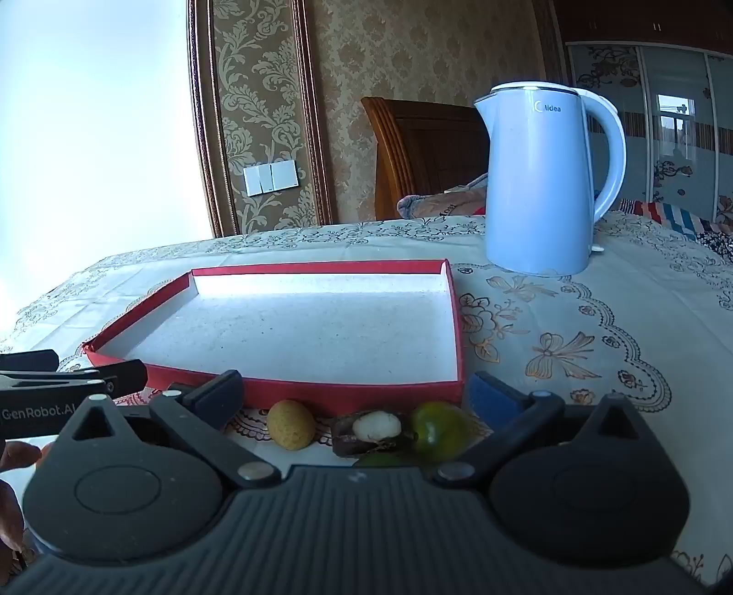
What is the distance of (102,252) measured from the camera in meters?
0.821

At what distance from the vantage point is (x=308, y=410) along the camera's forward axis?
0.628 ft

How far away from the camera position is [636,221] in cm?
55.0

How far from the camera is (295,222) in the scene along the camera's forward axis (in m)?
1.110

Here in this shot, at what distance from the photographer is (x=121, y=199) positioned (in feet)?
2.651

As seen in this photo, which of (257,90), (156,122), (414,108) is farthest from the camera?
(414,108)

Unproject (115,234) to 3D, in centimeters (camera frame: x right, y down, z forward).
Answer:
(-72.0, -16.6, 83.0)

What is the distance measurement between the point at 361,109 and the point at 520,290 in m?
1.123

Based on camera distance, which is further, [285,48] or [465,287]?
[285,48]

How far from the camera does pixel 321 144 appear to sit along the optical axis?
3.580 ft

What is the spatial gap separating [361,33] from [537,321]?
1.345 m

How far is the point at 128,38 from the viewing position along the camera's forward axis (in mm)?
638

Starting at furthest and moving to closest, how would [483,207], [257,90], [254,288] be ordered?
[483,207] → [257,90] → [254,288]

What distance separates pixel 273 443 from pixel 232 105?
3.253 feet

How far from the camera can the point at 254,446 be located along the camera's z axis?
0.188m

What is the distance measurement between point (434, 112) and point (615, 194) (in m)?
1.199

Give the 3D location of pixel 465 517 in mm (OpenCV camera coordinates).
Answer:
(16, 34, 41)

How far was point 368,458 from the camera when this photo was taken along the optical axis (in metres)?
0.142

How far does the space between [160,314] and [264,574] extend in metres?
0.384

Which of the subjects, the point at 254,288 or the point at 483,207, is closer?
the point at 254,288

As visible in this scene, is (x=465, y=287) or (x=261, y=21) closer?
(x=465, y=287)

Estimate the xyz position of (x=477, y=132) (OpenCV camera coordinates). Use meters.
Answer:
(0.611, -0.792, 1.514)

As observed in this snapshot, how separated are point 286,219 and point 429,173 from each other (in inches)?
24.60
